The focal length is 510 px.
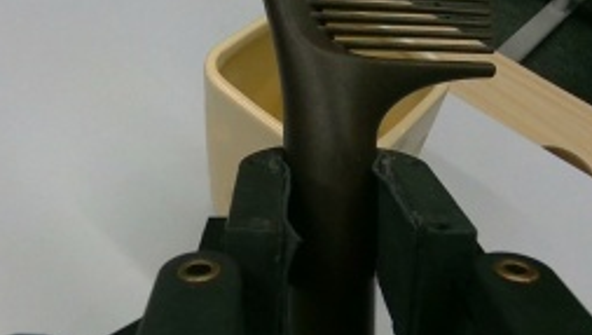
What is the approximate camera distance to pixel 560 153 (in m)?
0.367

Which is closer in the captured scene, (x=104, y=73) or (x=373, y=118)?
(x=373, y=118)

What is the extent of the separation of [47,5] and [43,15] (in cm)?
1.2

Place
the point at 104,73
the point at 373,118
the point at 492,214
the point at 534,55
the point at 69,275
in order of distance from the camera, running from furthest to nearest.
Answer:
the point at 534,55, the point at 104,73, the point at 492,214, the point at 69,275, the point at 373,118

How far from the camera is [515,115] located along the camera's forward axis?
0.384 metres

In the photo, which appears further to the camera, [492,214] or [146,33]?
[146,33]

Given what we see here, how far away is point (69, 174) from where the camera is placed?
0.946 feet

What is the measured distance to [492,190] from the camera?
1.025ft

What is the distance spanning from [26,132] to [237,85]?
0.522ft

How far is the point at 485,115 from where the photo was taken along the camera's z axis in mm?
350

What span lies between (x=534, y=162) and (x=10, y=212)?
314 mm

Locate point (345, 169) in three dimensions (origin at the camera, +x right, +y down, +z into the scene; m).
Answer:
(0.008, 0.000, 0.083)

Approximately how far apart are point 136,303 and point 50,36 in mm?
213

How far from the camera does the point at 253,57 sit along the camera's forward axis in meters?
0.220

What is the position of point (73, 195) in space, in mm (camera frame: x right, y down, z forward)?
(-124, 16, 281)

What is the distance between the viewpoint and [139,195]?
285 millimetres

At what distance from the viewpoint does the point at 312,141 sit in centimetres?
8.3

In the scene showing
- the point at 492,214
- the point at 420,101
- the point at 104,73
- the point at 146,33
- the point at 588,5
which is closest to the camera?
the point at 420,101

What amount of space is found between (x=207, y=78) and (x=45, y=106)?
0.175 metres

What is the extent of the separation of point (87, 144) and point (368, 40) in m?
0.258

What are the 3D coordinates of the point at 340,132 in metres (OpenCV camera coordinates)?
(0.007, -0.006, 0.082)

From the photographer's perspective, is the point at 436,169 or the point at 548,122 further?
the point at 548,122

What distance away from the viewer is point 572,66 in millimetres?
1391
